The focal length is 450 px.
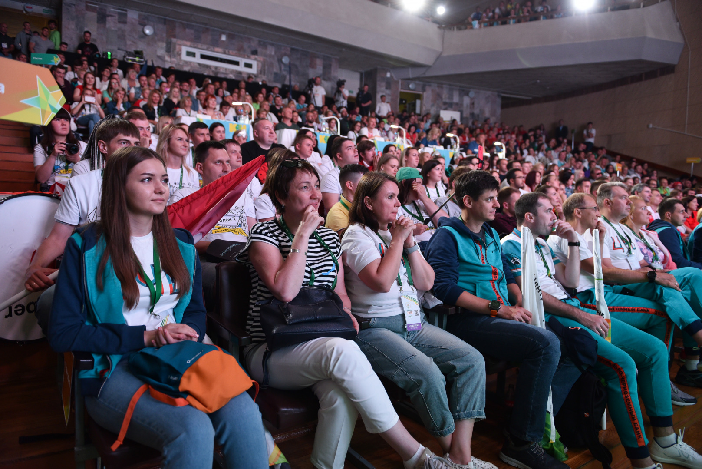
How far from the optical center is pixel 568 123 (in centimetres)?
1567

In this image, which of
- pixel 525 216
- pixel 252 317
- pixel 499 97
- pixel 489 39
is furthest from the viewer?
pixel 499 97

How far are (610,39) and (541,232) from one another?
40.1ft

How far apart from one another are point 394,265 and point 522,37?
44.3ft

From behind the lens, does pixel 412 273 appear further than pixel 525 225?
No

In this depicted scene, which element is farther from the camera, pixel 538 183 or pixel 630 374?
pixel 538 183

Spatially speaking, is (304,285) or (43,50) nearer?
(304,285)

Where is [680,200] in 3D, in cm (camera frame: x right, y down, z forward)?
(336, -35, 461)

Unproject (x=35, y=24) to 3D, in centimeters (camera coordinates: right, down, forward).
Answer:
(-807, -535, 1155)

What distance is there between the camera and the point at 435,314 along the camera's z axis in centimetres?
208

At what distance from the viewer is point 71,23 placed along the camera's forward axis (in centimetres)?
1006

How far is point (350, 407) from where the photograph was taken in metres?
1.46

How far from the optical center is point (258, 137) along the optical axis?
451 cm

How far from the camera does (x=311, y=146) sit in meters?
4.53

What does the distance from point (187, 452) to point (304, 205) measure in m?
0.92

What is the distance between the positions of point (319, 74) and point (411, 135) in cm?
434

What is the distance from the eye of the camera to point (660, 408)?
2084 millimetres

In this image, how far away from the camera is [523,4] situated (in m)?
15.1

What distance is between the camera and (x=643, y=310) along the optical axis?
268 centimetres

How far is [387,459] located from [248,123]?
533 centimetres

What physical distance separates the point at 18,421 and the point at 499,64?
46.8 feet

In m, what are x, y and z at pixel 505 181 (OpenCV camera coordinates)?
(2.16, -0.75, 6.34)

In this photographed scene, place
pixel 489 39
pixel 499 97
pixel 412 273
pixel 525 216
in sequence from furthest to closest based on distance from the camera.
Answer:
pixel 499 97 → pixel 489 39 → pixel 525 216 → pixel 412 273
